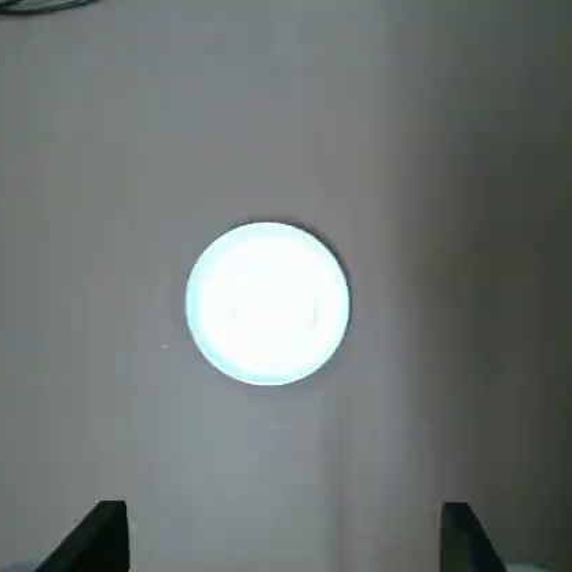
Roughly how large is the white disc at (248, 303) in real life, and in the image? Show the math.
Physical span ≈ 18.9 cm
Edge pixels: (186, 303), (349, 303)
Span in the image = 349 - 186 = 163 px
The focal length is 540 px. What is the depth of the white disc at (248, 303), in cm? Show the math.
Distance from the camera = focal length × physical span / span in the image = 540 × 18.9 / 163 = 62.6 cm
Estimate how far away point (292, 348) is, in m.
0.624
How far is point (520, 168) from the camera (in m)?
0.597
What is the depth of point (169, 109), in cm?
60.6
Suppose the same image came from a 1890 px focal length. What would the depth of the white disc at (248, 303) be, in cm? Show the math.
Distance from the camera = focal length × physical span / span in the image = 1890 × 18.9 / 163 = 219.1 cm
